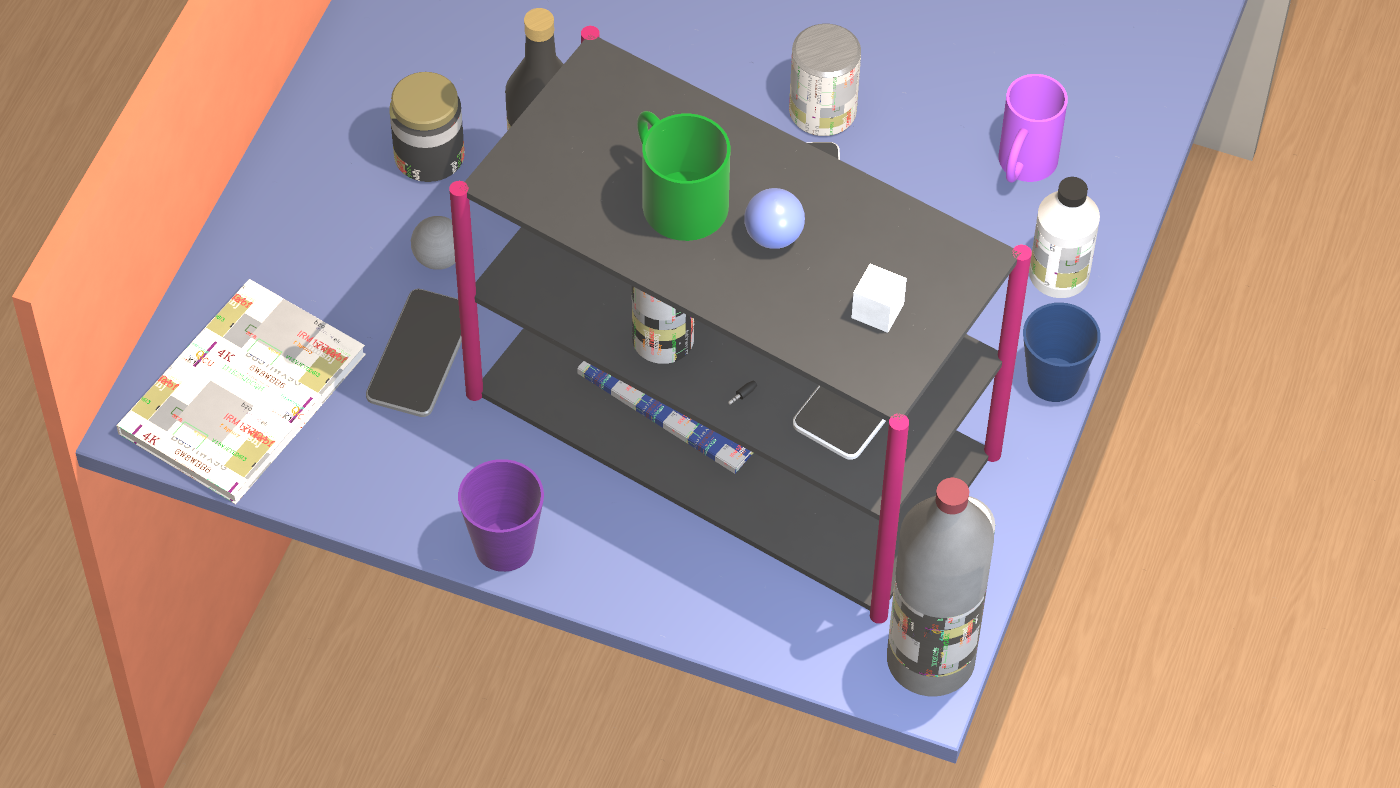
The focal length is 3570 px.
Next: depth of the point at x=1070, y=755 minus depth of the ball at x=434, y=243.
=> 1.9 ft
Can you tell how far the cup at x=502, y=512 is from the camera?
=> 11.8 ft
Depth estimate for the phone at x=417, y=354, please.
=> 12.2 ft
